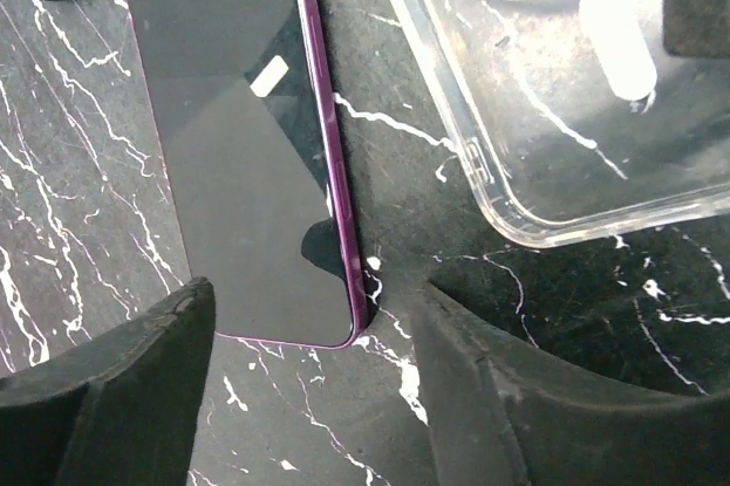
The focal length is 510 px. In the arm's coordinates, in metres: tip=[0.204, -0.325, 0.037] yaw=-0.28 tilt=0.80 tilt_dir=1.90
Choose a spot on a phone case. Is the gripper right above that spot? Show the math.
Phone case: pixel (259, 204)
Spot straight below the gripper: (338, 275)
Error right in the picture: about -0.032 m
Error up in the picture: about 0.020 m
Picture right, in the arm's axes = (cos(yaw), sin(yaw)) = (cos(-0.28), sin(-0.28)) = (0.961, -0.276)
Picture up, in the arm's axes = (-sin(yaw), cos(yaw)) = (0.276, 0.961)
Move = error right * picture right + error up * picture up = -0.032 * (0.961, -0.276) + 0.020 * (0.276, 0.961) = (-0.025, 0.028) m
New position = tip + move = (0.204, -0.325) + (-0.025, 0.028) = (0.179, -0.297) m
Distance to move = sqrt((-0.025)^2 + 0.028^2) = 0.038 m
Lined up (within 0.02 m)? 0.038 >= 0.02, so no
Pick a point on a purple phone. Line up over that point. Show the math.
Purple phone: pixel (230, 145)
Spot straight below the gripper: (338, 275)
Error right in the picture: about -0.044 m
Error up in the picture: about 0.039 m
Picture right, in the arm's axes = (cos(yaw), sin(yaw)) = (cos(-0.28), sin(-0.28)) = (0.961, -0.276)
Picture up, in the arm's axes = (-sin(yaw), cos(yaw)) = (0.276, 0.961)
Move = error right * picture right + error up * picture up = -0.044 * (0.961, -0.276) + 0.039 * (0.276, 0.961) = (-0.032, 0.050) m
New position = tip + move = (0.204, -0.325) + (-0.032, 0.050) = (0.172, -0.275) m
Distance to move = sqrt((-0.032)^2 + 0.050^2) = 0.059 m
Lined up before the move (within 0.02 m)? 0.059 >= 0.02, so no
